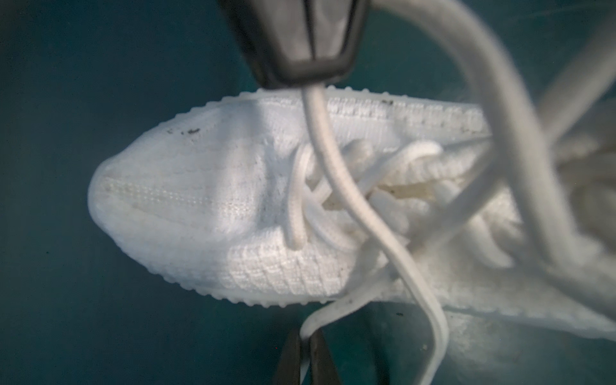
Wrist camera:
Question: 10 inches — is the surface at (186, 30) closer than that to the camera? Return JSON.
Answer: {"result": true}

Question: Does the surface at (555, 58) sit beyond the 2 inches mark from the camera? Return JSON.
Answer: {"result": true}

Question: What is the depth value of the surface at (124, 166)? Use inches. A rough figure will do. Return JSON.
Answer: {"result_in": 3}

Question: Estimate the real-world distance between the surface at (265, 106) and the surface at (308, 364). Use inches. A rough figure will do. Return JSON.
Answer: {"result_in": 4}

